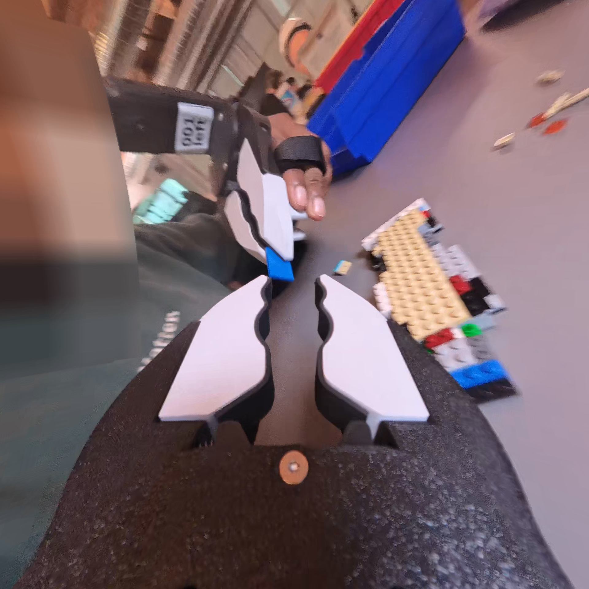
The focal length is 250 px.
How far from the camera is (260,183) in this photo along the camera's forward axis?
0.523 ft

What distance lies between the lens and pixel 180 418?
62mm

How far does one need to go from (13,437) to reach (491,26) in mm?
726

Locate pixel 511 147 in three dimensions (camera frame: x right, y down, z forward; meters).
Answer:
(0.179, -0.122, 0.204)

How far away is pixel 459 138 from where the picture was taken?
0.27 meters

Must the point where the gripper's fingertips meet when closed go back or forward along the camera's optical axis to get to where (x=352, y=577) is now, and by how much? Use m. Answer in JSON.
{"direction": "back", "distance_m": 0.107}

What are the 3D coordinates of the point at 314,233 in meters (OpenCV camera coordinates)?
(0.036, -0.107, 0.433)

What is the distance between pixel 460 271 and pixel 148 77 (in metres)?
5.75

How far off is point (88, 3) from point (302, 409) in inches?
185.09

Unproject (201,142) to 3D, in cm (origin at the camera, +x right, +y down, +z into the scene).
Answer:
(-8.3, -13.5, 22.0)

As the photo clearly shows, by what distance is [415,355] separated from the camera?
0.08m

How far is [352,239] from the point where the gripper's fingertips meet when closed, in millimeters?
201

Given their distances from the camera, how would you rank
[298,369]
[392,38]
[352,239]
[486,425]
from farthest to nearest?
[392,38], [352,239], [298,369], [486,425]

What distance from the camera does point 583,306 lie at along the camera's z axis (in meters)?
0.12

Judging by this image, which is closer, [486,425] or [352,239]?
[486,425]

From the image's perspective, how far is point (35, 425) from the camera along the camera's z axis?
20.0cm

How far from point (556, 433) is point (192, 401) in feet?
0.47

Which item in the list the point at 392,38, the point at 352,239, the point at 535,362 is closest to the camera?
the point at 535,362

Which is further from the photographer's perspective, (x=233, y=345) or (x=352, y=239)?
(x=352, y=239)

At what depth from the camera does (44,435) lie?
0.20m

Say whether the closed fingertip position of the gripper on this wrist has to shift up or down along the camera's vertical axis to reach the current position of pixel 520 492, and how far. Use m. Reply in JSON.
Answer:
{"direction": "down", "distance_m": 0.048}

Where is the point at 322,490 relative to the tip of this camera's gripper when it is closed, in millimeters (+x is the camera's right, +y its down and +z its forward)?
(6, 45, -98)

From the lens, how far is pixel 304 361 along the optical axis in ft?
0.83

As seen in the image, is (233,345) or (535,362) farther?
(535,362)

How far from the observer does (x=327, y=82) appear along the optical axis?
72.3cm

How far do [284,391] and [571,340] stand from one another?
20.9cm

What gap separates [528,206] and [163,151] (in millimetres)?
273
